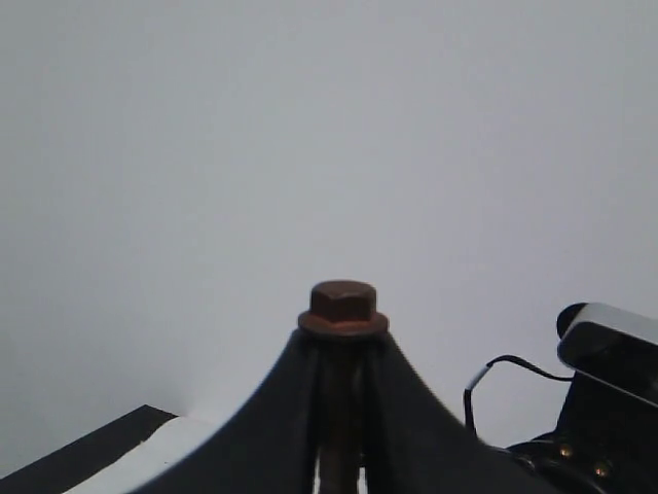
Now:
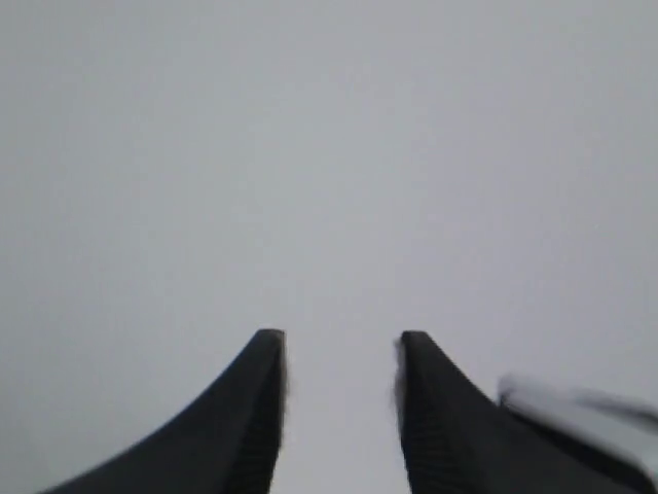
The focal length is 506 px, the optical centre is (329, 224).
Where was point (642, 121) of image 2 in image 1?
out of view
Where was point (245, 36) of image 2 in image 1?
out of view
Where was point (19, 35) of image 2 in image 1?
out of view
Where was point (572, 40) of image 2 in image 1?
out of view
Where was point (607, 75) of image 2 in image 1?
out of view
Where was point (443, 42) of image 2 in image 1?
out of view
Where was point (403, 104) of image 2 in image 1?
out of view
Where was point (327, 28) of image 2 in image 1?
out of view
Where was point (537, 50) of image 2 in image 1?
out of view
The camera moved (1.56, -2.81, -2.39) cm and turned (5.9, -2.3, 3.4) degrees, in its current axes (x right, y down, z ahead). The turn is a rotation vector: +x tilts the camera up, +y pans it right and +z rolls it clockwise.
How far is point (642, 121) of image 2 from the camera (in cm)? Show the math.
Same point in image 1: out of view, so can't triangulate
Depth ~ 34.3 cm
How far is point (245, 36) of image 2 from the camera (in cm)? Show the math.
Same point in image 1: out of view, so can't triangulate
Depth ~ 35.5 cm
